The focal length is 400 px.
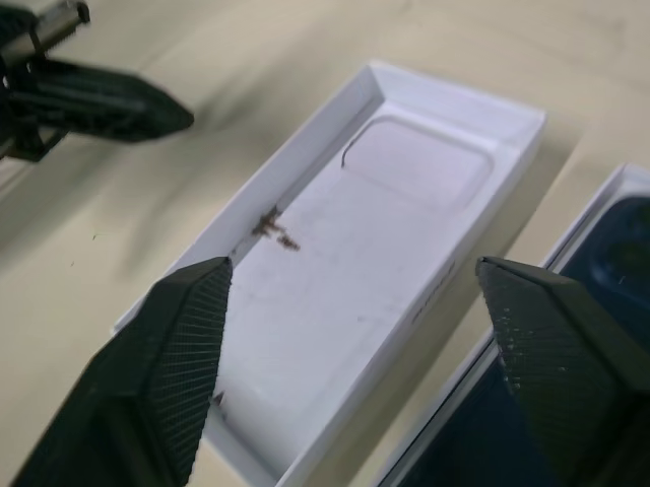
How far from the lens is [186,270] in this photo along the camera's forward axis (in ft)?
0.297

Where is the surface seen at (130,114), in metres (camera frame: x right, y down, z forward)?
(-0.084, -0.057, 0.176)

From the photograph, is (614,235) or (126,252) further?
(126,252)

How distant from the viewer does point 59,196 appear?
0.273 meters

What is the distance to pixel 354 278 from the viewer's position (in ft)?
0.621

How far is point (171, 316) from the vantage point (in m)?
0.070

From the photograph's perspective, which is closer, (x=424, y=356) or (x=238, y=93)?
(x=424, y=356)

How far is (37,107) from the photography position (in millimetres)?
179

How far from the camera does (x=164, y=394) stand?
6.2 centimetres

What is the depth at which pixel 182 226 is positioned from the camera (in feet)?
0.761

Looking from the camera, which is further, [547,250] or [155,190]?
[155,190]

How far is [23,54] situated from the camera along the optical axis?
0.580 ft

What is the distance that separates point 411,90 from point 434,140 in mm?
35

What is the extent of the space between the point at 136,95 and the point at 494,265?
0.530ft

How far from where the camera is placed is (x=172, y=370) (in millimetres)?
65

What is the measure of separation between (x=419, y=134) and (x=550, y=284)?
0.164 m

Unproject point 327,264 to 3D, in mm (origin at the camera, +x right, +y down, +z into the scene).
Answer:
(4, 10, 197)

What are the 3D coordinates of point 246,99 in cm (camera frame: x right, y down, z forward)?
(-5.1, -9.9, 27.5)

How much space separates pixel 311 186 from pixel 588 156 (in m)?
0.138

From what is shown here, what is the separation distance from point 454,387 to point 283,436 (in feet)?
0.232

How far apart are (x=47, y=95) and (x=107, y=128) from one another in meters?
0.028
